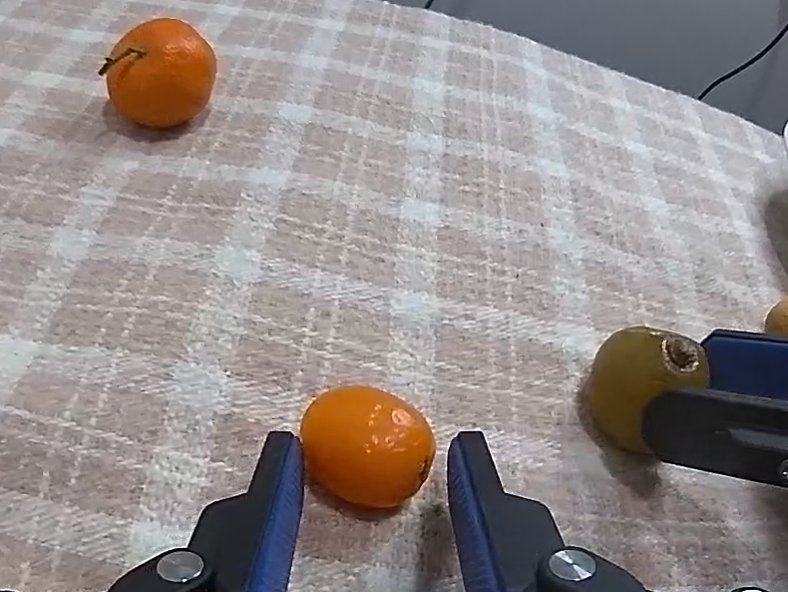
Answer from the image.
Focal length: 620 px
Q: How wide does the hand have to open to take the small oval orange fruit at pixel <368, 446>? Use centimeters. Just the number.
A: 3
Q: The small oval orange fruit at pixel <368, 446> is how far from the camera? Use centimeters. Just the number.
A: 12
